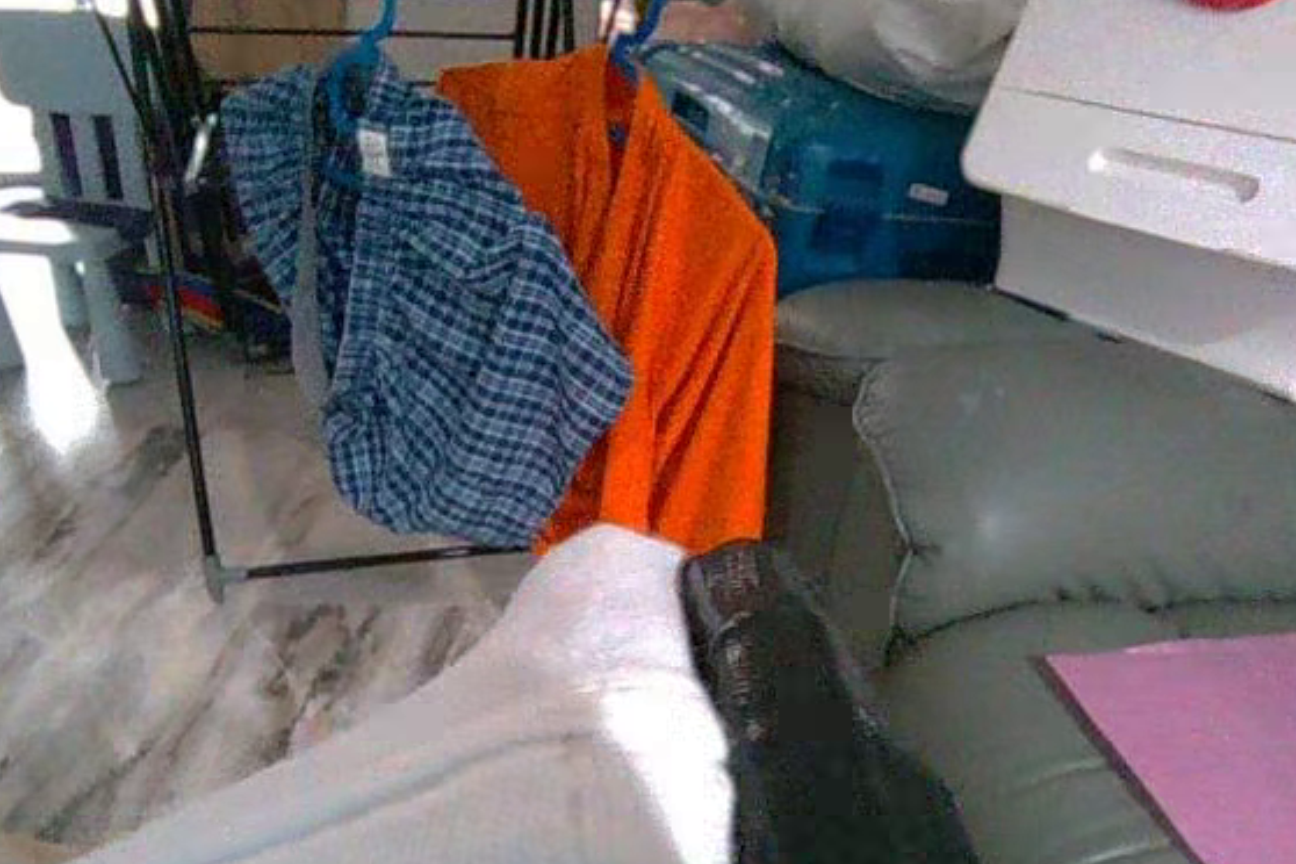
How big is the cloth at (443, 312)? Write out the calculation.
Actual span ≈ 39.8 cm
Edges: (365, 87), (523, 544)
Apparent span = √((523 - 365)² + (544 - 87)²) = 484 px
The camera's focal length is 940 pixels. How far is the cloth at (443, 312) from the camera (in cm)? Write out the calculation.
Depth = focal length × actual span / apparent span = 940 × 39.8 / 484 = 77.3 cm
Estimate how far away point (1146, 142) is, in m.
0.771
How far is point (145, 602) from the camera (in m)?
1.276
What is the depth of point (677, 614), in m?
0.082
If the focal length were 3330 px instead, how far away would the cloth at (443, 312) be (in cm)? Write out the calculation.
Depth = focal length × actual span / apparent span = 3330 × 39.8 / 484 = 273.8 cm
